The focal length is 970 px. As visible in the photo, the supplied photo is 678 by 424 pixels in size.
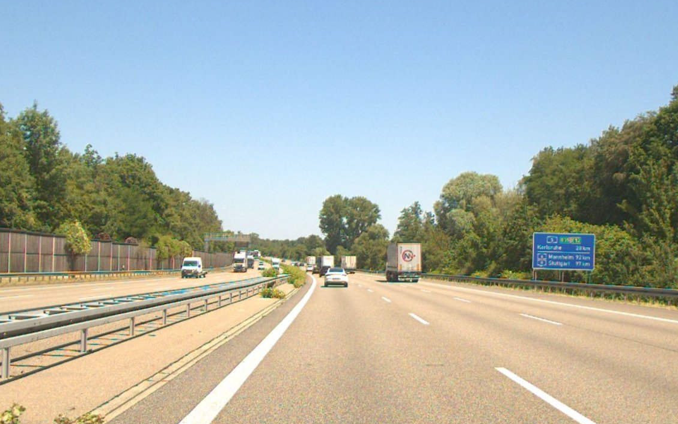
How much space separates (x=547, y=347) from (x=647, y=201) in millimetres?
41361

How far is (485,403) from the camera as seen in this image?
1072cm

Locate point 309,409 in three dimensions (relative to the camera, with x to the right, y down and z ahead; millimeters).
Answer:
(-312, 2032, 10420)

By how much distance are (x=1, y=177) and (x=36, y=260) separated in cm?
1009

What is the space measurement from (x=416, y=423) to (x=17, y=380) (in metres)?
5.91

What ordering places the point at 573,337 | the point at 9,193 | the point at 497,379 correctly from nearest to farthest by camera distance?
the point at 497,379 → the point at 573,337 → the point at 9,193

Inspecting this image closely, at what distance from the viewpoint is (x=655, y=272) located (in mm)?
53222

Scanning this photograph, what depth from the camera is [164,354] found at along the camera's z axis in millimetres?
16881

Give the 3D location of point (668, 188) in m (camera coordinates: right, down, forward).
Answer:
(19.45, -1.33, 56.98)

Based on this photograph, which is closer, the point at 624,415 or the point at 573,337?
the point at 624,415

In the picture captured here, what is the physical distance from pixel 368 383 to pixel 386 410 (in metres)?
2.38

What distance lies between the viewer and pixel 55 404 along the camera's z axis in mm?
10752

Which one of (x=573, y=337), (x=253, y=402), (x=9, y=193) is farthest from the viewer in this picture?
(x=9, y=193)

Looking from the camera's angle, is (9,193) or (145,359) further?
(9,193)

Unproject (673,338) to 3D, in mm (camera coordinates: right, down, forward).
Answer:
(7240, 2620, 20734)

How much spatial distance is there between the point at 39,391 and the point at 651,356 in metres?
10.3

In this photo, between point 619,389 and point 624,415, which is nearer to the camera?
point 624,415

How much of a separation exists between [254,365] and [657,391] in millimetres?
6116

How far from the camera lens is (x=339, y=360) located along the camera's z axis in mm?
15861

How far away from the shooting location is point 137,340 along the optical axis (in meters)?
19.3

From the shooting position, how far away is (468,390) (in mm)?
11969

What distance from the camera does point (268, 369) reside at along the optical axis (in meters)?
14.4

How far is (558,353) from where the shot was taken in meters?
17.1
